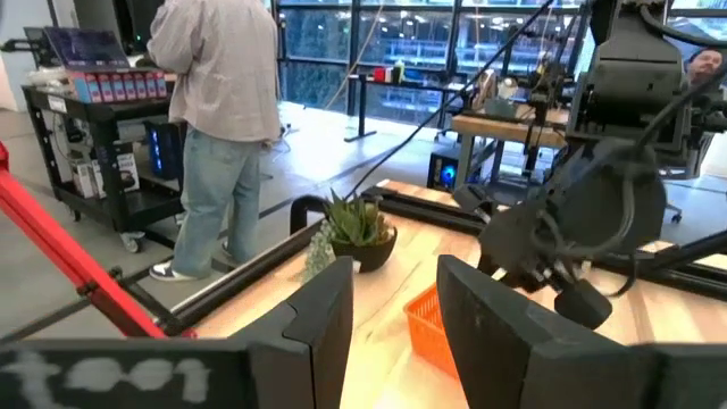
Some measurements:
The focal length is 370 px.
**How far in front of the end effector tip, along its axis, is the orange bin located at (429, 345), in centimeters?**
about 21.9 centimeters

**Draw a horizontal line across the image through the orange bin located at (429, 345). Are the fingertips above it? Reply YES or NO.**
YES

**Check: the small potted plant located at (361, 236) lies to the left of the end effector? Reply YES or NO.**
YES

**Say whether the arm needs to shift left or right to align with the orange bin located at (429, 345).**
right

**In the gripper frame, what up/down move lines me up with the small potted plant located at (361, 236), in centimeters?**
15.4 centimeters down

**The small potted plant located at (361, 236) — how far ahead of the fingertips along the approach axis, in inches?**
about 14.4 inches

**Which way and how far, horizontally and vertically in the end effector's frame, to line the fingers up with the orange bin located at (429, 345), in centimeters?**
5.7 centimeters right and 21.5 centimeters down

